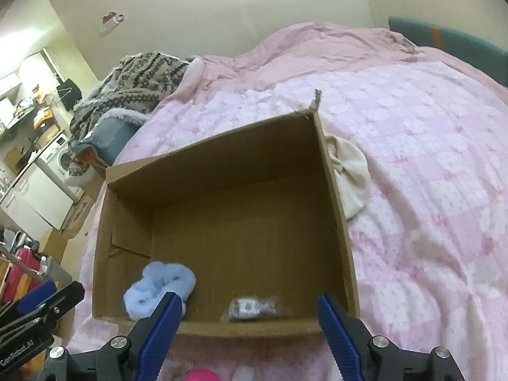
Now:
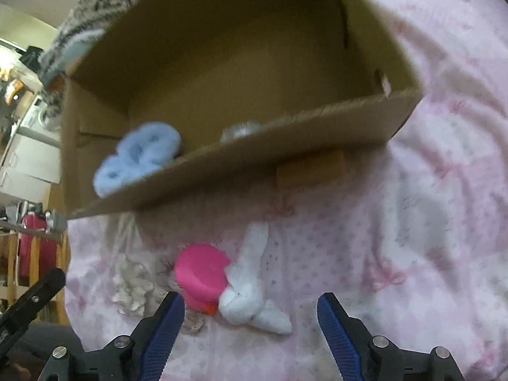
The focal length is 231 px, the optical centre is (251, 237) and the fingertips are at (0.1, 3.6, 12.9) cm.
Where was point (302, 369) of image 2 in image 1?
out of view
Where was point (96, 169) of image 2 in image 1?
[127, 289]
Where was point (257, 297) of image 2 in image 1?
out of view
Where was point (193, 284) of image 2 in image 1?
out of view
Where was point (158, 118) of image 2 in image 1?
[178, 251]
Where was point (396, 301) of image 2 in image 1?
out of view
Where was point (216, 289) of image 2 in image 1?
out of view
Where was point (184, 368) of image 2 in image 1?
out of view
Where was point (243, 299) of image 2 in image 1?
out of view
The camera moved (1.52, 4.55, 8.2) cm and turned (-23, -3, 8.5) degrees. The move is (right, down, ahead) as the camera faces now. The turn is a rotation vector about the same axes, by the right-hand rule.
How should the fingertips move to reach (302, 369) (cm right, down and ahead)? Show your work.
In image 1: out of view, so can't triangulate
Depth by eye ≈ 12.4 cm
Right of the camera ≈ 3.2 cm
Down from the camera ≈ 8.2 cm
From the fingertips = (right, down, depth) − fingertips = (3.2, 8.2, 12.4) − (0.1, 3.6, 12.9) = (3.1, 4.6, -0.5) cm
Would the fingertips close on that exact spot? no
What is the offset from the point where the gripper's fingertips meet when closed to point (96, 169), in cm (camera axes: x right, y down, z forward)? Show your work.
In image 1: (127, 289)
Lens distortion: too large to triangulate
Depth by eye ≈ 21.1 cm
Right of the camera ≈ -17.5 cm
Down from the camera ≈ -7.7 cm
From the fingertips = (right, down, depth) − fingertips = (-17.5, -7.7, 21.1) − (0.1, 3.6, 12.9) = (-17.6, -11.3, 8.2) cm
Would the fingertips close on that exact spot? no
